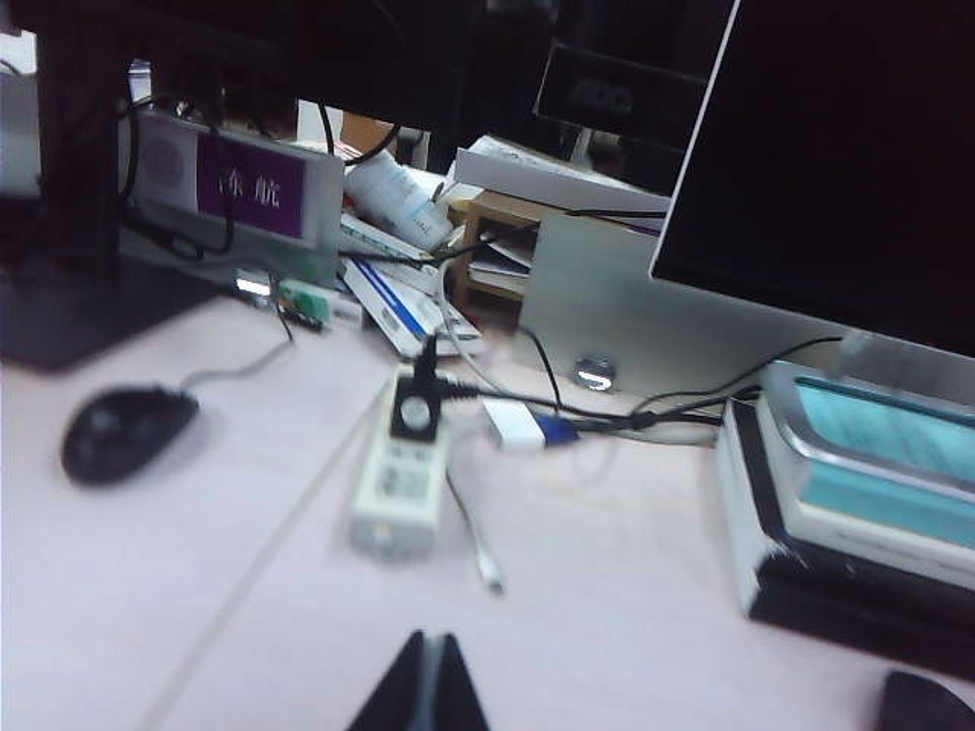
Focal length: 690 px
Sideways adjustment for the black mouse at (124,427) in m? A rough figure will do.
left by 0.24
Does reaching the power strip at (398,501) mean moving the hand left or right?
left
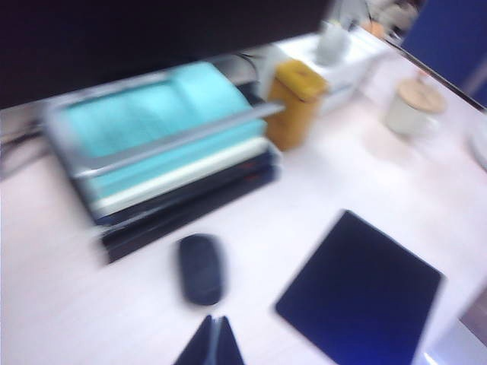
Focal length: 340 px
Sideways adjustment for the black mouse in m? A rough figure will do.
left by 0.05
